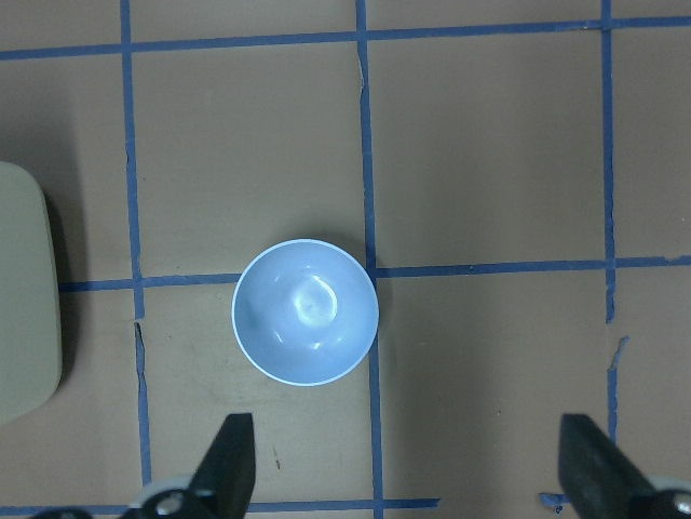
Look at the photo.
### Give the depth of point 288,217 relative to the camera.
52.0cm

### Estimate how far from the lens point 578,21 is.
50.0cm

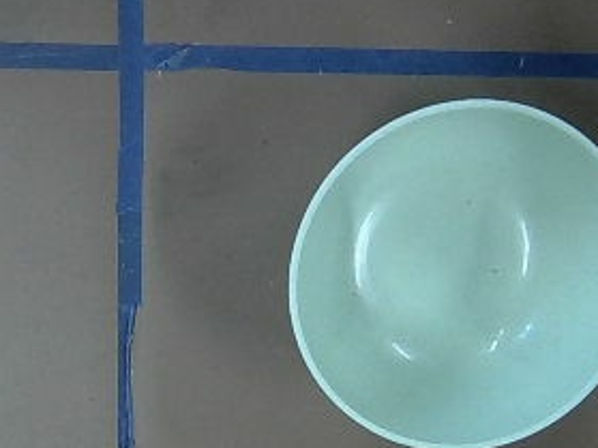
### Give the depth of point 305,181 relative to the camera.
42.2cm

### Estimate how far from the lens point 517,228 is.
42.9cm

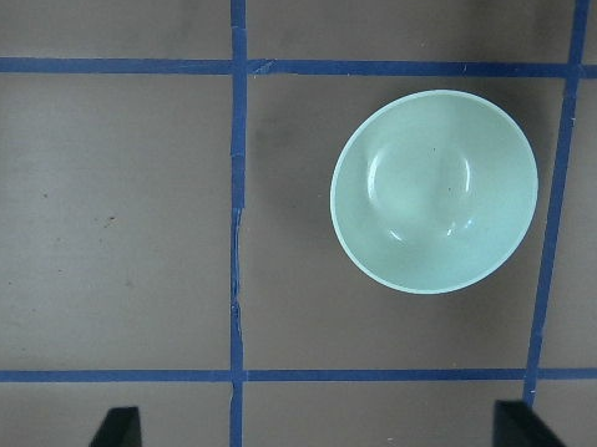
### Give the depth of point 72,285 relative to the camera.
43.7cm

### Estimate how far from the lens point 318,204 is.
43.4cm

